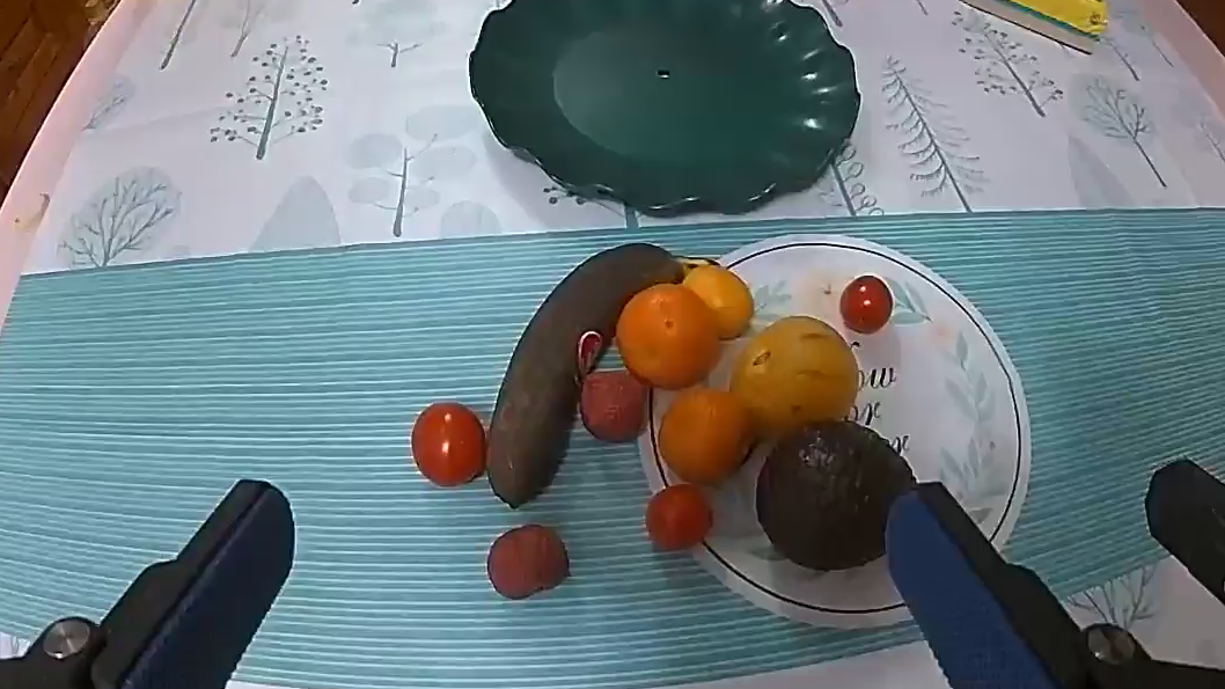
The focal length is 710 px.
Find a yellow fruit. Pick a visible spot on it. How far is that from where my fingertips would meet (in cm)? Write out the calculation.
Where the fingertips would meet: at (580, 472), depth ≈ 13.1 cm
Yellow fruit: at (791, 374), depth ≈ 28.0 cm
Ahead = object depth − fingertip depth = 28.0 − 13.1 = 14.9 cm
Right of the fingertips ≈ 8.5 cm
Down from the fingertips ≈ 0.1 cm
Distance = √(ahead² + right² + down²) = √(14.9² + 8.5² + 0.1²) = 17.2 cm
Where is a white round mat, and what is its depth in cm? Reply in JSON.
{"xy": [956, 383], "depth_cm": 32.6}
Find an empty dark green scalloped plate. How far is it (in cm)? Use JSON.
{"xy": [664, 82], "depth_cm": 43.7}
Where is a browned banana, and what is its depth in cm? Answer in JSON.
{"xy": [557, 366], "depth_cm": 30.2}
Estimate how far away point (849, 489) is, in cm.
24.7
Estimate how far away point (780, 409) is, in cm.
28.2
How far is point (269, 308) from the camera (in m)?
0.356
